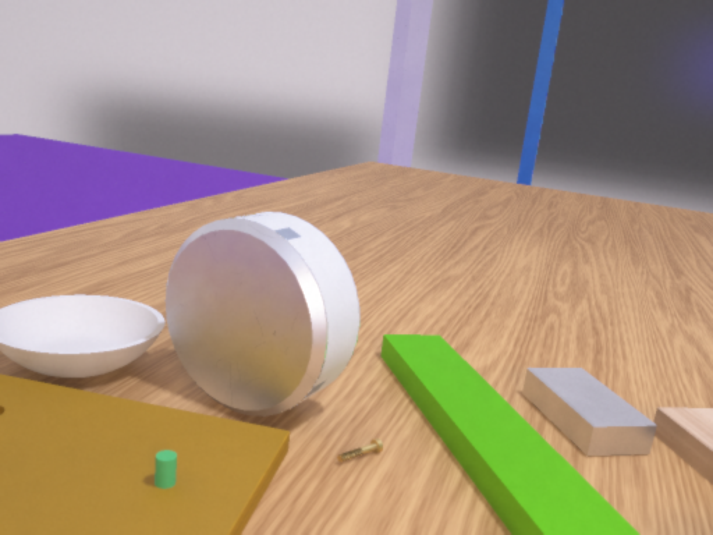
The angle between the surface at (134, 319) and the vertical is 34°.
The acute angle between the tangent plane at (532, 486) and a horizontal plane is 0°.
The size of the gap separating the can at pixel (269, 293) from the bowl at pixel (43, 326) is 0.010 meters.
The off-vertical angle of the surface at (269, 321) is 0°.
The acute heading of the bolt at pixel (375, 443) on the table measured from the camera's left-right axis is 40°.
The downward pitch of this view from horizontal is 15°.
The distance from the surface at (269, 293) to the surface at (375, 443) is 0.074 meters.
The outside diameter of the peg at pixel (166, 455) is 0.007 meters.
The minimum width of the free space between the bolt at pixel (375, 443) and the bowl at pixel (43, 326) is 0.105 meters.
